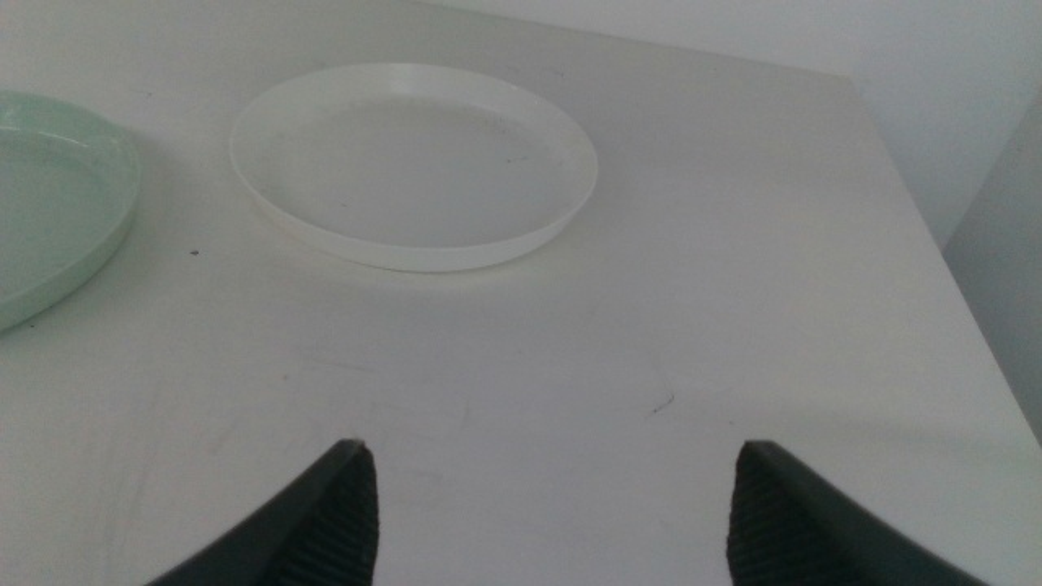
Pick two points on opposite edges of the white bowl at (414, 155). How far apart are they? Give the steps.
Real size ≈ 18.6 cm
Edges: (230, 160), (596, 176)
Size in the image = √((596 − 230)² + (176 − 160)²) = 366 px
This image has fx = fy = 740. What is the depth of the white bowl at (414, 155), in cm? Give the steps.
Depth = focal length × real size / size in the image = 740 × 18.6 / 366 = 37.6 cm
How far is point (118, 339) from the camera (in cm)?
29.0
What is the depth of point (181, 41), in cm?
47.7
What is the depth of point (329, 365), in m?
0.294
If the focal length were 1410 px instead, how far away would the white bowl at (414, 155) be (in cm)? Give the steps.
Depth = focal length × real size / size in the image = 1410 × 18.6 / 366 = 71.7 cm
